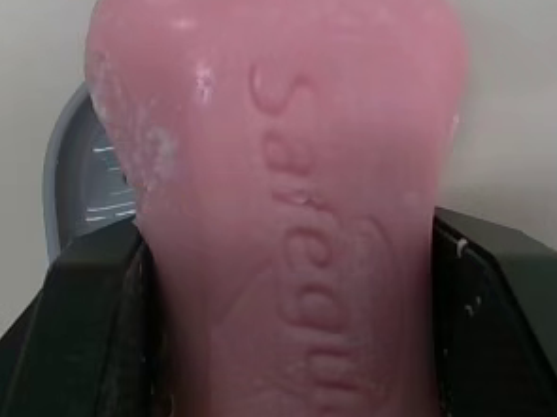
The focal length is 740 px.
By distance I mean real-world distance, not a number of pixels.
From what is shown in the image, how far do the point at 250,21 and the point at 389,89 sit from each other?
17 millimetres

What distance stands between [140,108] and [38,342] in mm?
30

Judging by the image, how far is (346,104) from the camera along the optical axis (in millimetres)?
81

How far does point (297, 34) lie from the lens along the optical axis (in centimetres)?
8.1

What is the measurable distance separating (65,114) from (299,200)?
46mm

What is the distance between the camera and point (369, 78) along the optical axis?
0.082 meters

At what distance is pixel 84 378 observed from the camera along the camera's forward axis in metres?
0.062

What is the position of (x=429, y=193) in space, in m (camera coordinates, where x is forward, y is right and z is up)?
(0.086, 0.017, 0.002)

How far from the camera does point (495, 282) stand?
0.072 metres

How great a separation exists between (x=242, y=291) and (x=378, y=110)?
0.025 meters

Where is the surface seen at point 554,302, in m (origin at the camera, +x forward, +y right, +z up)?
(0.069, 0.025, -0.009)

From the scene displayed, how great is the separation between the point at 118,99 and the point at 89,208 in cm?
2.1

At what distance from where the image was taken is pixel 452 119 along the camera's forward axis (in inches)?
3.72

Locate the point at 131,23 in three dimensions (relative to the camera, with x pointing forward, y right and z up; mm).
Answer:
(84, -17, 22)

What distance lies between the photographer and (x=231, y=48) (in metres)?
0.079

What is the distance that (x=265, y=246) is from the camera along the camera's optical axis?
0.255ft

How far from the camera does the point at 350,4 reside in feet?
0.277
